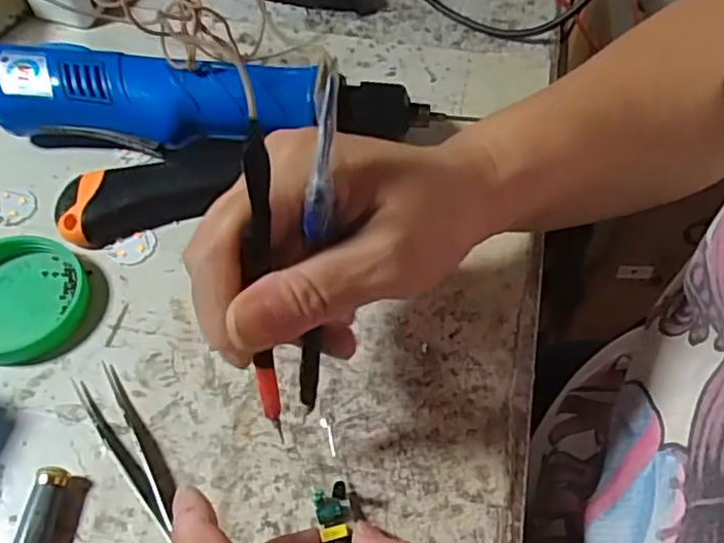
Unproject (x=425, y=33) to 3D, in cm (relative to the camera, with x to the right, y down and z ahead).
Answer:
(4.3, -15.7, 44.0)

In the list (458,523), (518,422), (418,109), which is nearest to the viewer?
(458,523)

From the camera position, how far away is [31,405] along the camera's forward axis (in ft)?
0.937

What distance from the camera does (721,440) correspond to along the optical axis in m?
0.226

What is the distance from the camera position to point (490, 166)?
240mm

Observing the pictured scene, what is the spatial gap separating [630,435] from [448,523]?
0.098 m

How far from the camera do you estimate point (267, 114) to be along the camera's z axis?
348 mm

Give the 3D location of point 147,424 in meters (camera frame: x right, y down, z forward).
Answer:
(-0.092, 0.067, 0.278)

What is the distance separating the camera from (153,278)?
325 millimetres

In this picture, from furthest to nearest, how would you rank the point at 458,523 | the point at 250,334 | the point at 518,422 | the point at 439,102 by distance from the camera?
1. the point at 439,102
2. the point at 518,422
3. the point at 458,523
4. the point at 250,334

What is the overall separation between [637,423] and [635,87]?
0.148 meters

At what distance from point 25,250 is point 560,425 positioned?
1.029 feet

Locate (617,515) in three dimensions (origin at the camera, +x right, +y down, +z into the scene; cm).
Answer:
(11.1, 10.6, 26.2)

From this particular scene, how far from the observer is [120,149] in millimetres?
374

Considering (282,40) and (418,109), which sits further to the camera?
(282,40)

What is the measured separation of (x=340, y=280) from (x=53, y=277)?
192 mm

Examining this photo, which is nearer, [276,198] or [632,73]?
[276,198]

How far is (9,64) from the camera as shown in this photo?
0.360 metres

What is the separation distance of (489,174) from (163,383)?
0.169 m

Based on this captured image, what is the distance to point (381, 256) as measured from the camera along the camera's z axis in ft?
0.655

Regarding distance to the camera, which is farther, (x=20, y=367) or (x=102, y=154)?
(x=102, y=154)

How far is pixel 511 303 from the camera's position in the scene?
1.017 ft

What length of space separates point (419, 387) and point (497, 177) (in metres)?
0.101
